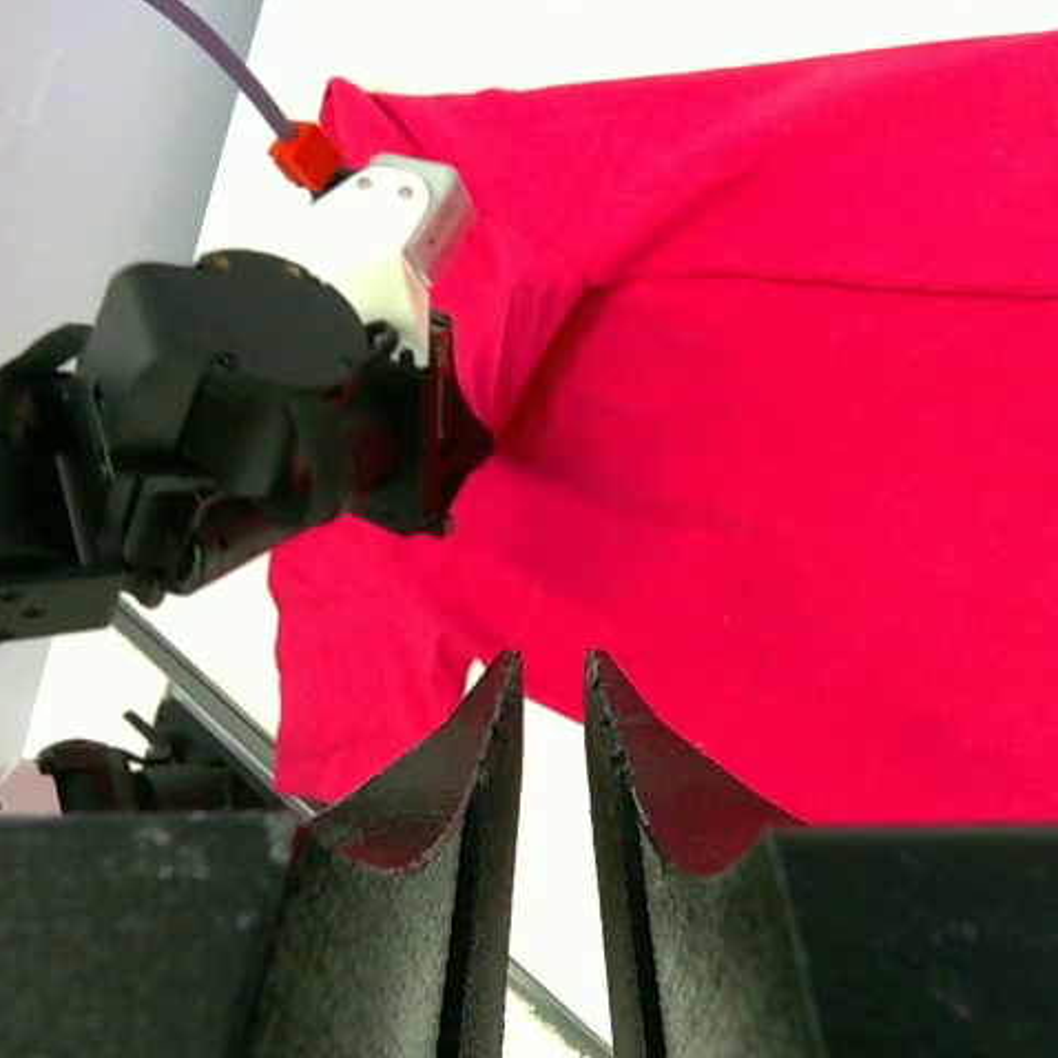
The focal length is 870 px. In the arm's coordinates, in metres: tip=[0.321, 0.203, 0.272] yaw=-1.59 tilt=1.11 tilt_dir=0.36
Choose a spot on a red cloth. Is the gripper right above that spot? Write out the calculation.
Red cloth: at (859, 350)
Spot straight below the gripper: (945, 638)
Error right in the image ≈ -0.029 m
Error up in the image ≈ 0.126 m
Image right, in the arm's axes = (cos(yaw), sin(yaw)) = (cos(-1.59), sin(-1.59)) = (-0.019, -1.000)
Image up, in the arm's axes = (-sin(yaw), cos(yaw)) = (1.000, -0.019)
Move = error right · image right + error up · image up = -0.029 · (-0.019, -1.000) + 0.126 · (1.000, -0.019) = (0.127, 0.027) m
Goal = tip + move = (0.321, 0.203) + (0.127, 0.027) = (0.448, 0.230) m
Distance to move = √(0.127² + 0.027²) = 0.130 m
Lined up (within 0.02 m)? 0.130 ≥ 0.02, so no
